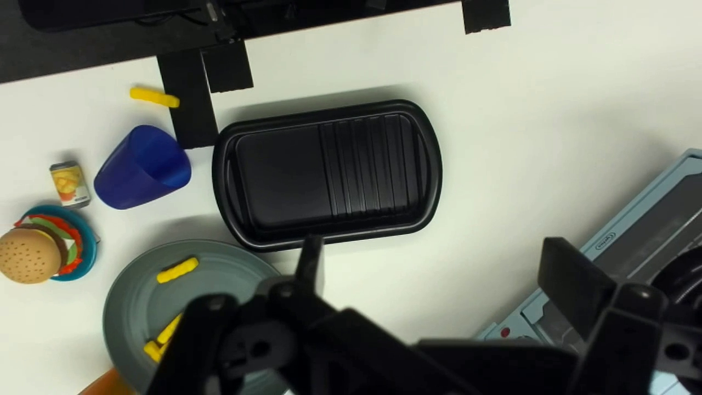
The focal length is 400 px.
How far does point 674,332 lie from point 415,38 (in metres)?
0.39

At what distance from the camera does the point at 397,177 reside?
1.562 feet

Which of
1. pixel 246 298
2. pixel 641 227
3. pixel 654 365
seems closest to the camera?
pixel 654 365

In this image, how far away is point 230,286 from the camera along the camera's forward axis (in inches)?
20.09

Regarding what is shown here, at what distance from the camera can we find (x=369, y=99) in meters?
0.46

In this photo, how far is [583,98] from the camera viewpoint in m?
0.45

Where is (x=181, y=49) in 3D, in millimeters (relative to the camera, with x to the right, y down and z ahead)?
(-190, -167, 447)

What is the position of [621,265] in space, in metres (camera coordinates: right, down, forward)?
(0.286, 0.071, 0.430)

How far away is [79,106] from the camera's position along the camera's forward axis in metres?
0.46

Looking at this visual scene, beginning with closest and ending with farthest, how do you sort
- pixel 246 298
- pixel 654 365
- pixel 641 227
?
pixel 654 365 → pixel 641 227 → pixel 246 298

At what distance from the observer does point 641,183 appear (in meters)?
0.48

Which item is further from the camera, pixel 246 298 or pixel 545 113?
pixel 246 298

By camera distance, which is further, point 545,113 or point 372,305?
point 372,305

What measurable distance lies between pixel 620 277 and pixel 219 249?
0.45 metres

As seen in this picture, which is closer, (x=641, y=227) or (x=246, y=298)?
(x=641, y=227)

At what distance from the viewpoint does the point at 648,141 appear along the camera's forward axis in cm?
46.6

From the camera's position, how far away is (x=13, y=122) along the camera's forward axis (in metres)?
0.46

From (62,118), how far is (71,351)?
310 millimetres

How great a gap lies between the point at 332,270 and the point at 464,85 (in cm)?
27.1

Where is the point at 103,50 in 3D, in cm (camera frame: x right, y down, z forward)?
(-65.1, -38.9, 105.0)

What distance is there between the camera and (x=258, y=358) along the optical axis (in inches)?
4.49

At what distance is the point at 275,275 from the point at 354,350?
0.42 m

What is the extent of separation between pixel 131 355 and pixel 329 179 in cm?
34.2
